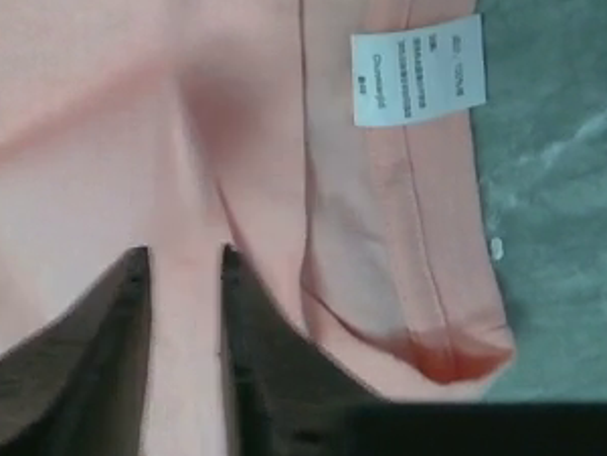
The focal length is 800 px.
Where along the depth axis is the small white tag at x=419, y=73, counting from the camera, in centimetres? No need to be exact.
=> Roughly 21 centimetres.
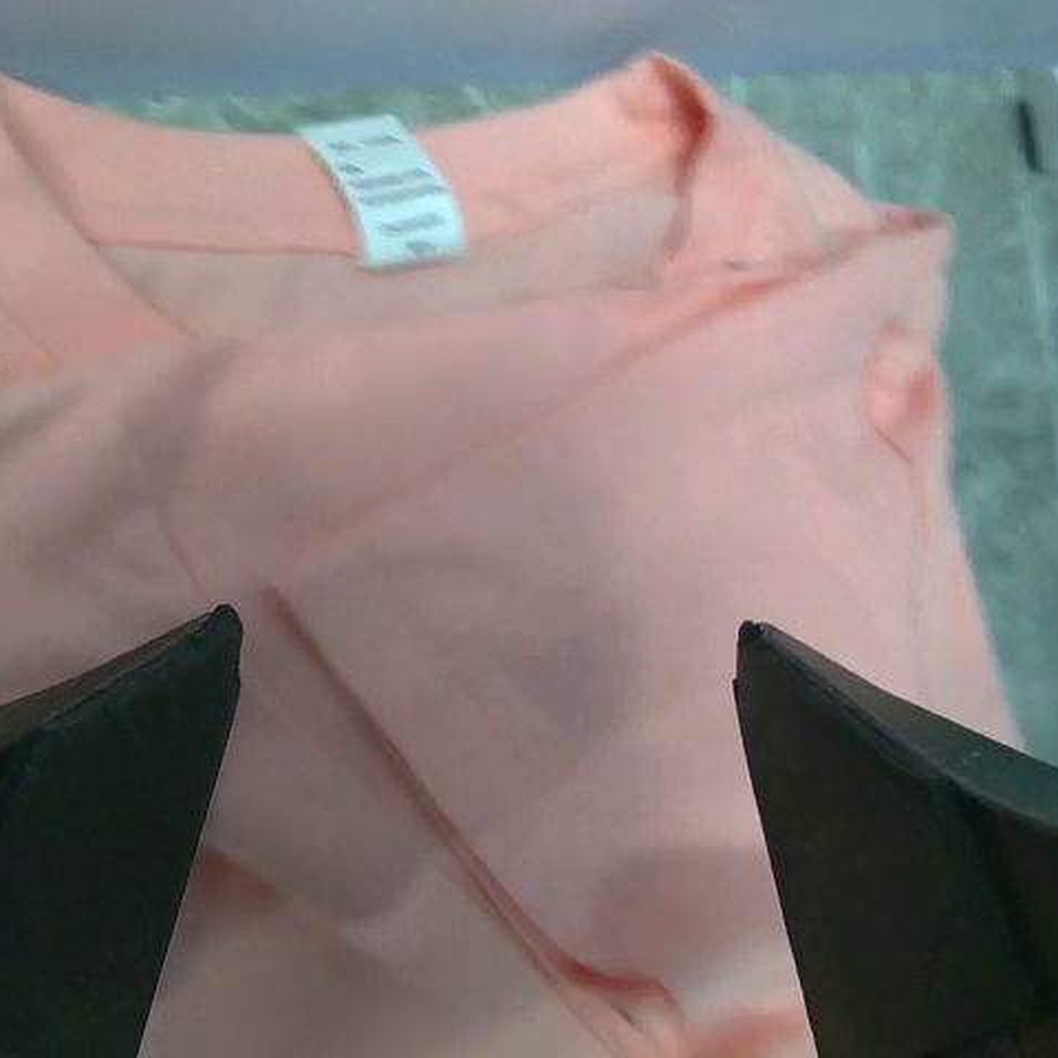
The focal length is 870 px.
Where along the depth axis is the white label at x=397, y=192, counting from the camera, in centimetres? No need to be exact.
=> Roughly 19 centimetres.
